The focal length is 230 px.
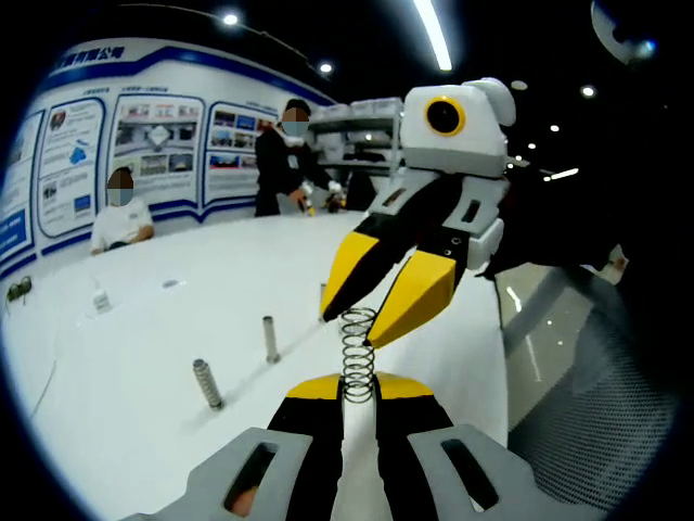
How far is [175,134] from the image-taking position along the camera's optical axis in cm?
133.5

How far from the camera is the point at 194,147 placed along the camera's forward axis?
1.574 meters

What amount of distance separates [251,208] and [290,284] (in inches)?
93.36

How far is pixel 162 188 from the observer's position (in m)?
1.425

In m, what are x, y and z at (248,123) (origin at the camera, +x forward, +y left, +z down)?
(2.005, 1.146, -1.589)

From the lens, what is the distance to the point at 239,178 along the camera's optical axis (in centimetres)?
216.8

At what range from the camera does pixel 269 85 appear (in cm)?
201.2

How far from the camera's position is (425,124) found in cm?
12.5

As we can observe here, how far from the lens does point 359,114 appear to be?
2250mm

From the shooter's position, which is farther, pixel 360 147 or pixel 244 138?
pixel 360 147

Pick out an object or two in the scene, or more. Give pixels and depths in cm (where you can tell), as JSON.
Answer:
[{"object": "loose coil spring", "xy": [358, 350]}, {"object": "bare pin", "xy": [269, 340], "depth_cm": 22.6}]

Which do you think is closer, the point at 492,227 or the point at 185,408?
the point at 492,227

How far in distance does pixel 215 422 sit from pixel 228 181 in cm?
247.4

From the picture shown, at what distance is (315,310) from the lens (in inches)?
14.01

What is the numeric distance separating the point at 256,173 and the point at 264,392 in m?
2.677

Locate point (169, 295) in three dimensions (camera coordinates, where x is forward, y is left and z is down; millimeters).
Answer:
(331, 344, 55)

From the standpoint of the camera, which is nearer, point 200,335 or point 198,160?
point 200,335

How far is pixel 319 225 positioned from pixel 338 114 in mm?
2083
